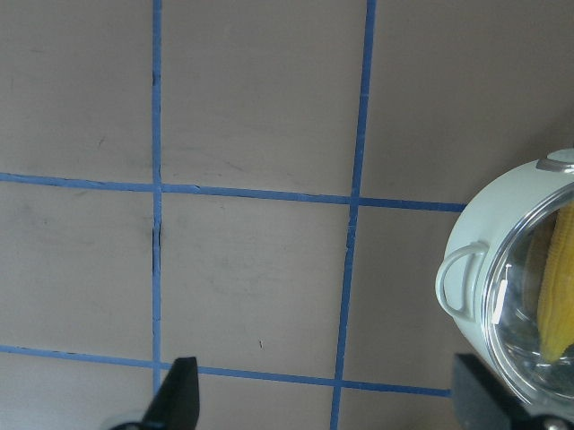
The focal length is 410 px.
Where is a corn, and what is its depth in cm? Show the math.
Position in the image: (554, 317)
Edge pixels: (555, 226), (555, 360)
Span in pixels = 360 − 226 = 134 px
Physical span ≈ 14.4 cm
Depth = focal length × physical span / span in pixels = 410 × 14.4 / 134 = 44.1 cm
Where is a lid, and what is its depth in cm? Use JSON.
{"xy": [529, 304], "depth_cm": 44.1}
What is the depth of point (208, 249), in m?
0.517
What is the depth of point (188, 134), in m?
0.493
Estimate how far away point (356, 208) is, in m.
0.493
